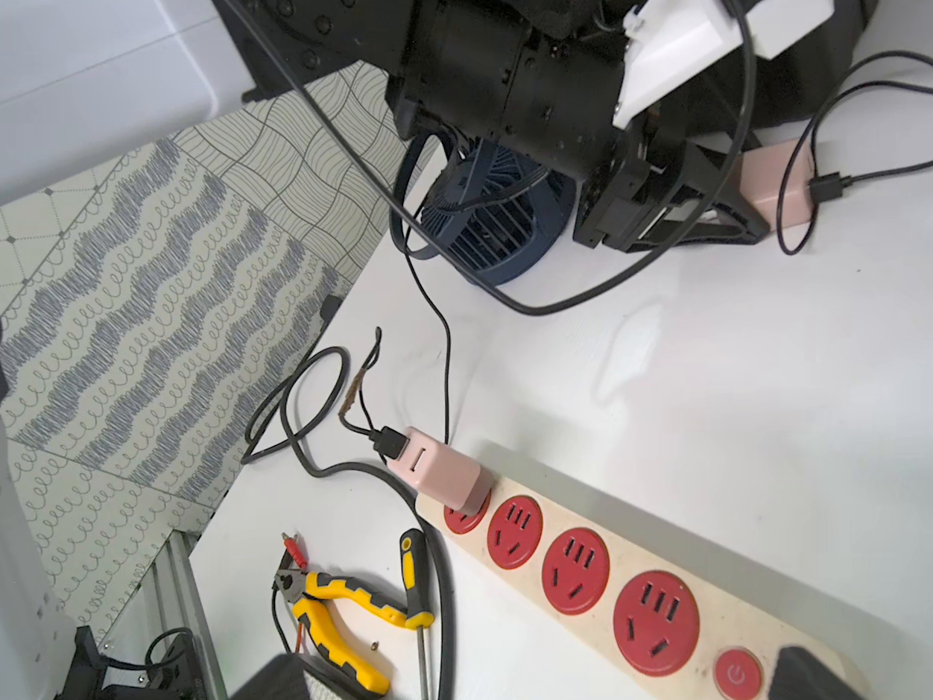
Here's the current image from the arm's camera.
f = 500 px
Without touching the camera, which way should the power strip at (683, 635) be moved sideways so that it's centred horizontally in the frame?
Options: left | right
left
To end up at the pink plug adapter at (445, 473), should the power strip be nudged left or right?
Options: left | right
left
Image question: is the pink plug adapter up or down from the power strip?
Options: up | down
up
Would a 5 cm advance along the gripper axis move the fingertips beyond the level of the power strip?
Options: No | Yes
No
